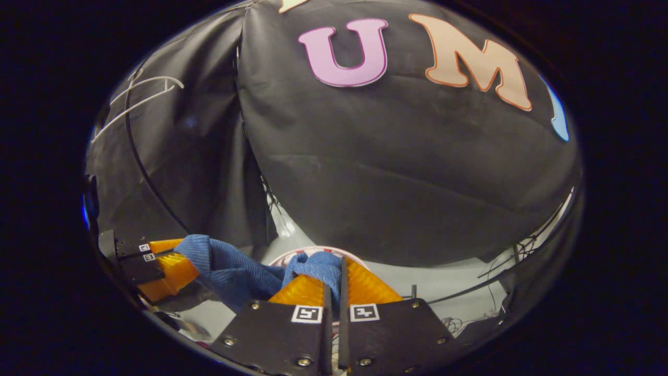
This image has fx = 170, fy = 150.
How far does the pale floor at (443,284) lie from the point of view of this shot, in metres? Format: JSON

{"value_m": 0.655}

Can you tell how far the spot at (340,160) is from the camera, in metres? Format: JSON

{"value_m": 0.542}

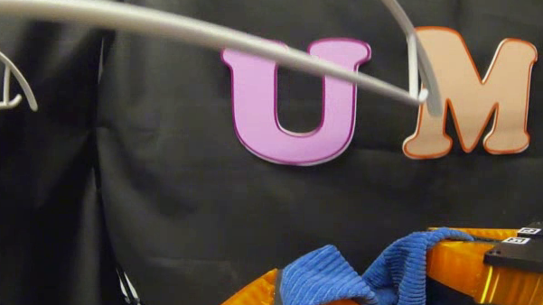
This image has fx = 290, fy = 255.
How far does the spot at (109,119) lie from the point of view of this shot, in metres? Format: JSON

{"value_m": 0.645}

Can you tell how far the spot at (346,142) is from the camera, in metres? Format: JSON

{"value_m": 0.555}

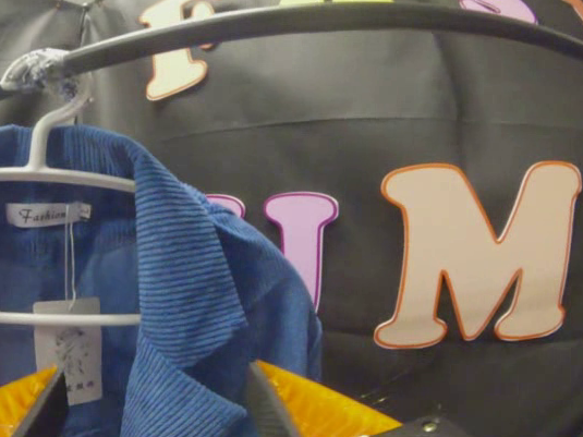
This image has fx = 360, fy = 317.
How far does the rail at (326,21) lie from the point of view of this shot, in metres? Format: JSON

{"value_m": 0.151}

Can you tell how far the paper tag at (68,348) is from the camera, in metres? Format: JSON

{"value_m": 0.153}

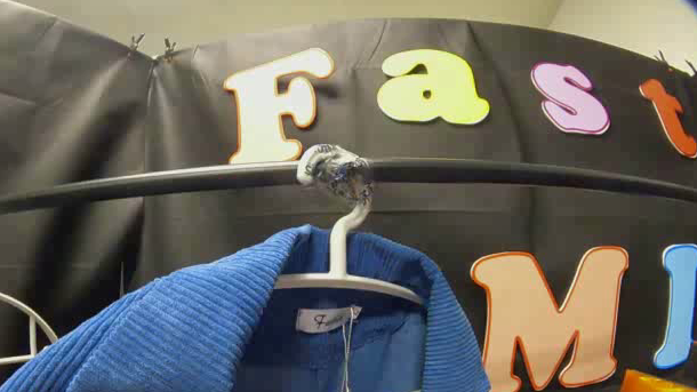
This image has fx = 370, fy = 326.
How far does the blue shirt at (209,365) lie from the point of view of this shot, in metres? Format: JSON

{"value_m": 0.108}

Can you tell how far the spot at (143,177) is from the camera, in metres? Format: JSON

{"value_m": 0.209}

